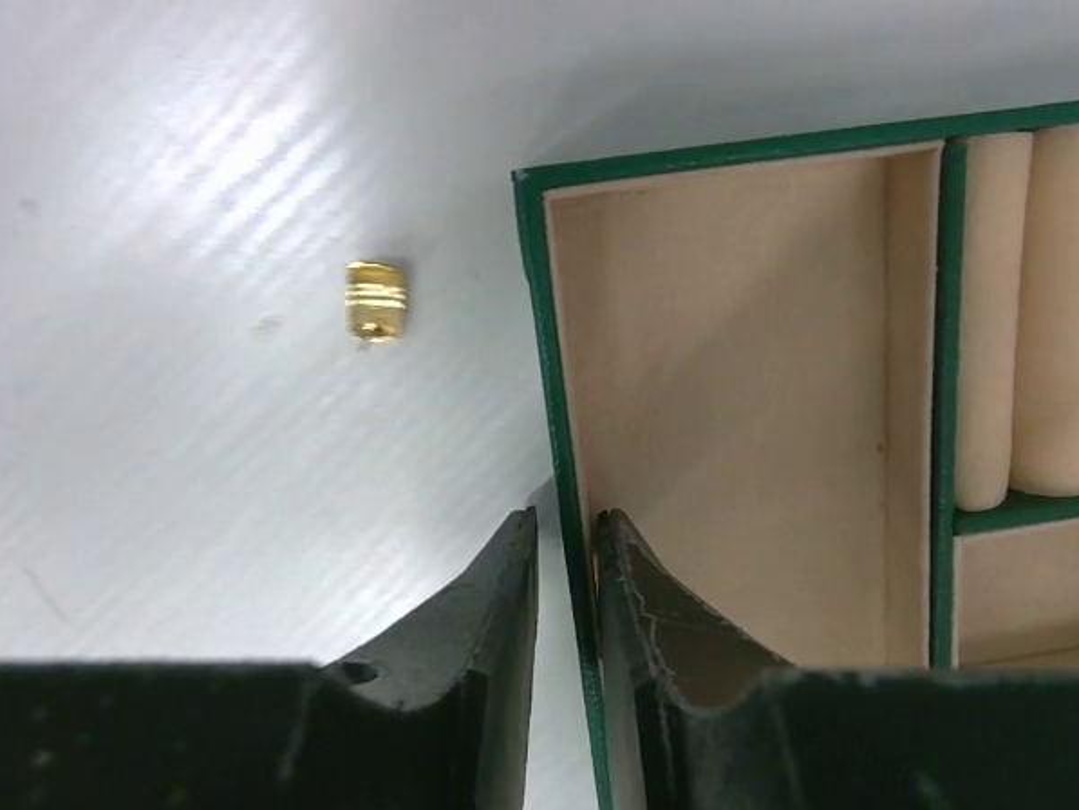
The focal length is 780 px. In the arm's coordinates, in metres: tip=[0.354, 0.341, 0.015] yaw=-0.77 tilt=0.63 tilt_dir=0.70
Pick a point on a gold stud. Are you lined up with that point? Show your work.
Gold stud: pixel (376, 284)
Going straight down, the gripper lands at: (564, 524)
Error right in the picture ≈ -0.033 m
Error up in the picture ≈ 0.045 m
Picture right, in the arm's axes = (cos(yaw), sin(yaw)) = (cos(-0.77), sin(-0.77)) = (0.718, -0.696)
Picture up, in the arm's axes = (-sin(yaw), cos(yaw)) = (0.696, 0.718)
Move = error right × picture right + error up × picture up = -0.033 × (0.718, -0.696) + 0.045 × (0.696, 0.718) = (0.008, 0.055) m
New position = tip + move = (0.354, 0.341) + (0.008, 0.055) = (0.362, 0.396) m
Length of the move = √(0.008² + 0.055²) = 0.056 m
Lined up (within 0.02 m)? 0.056 ≥ 0.02, so no
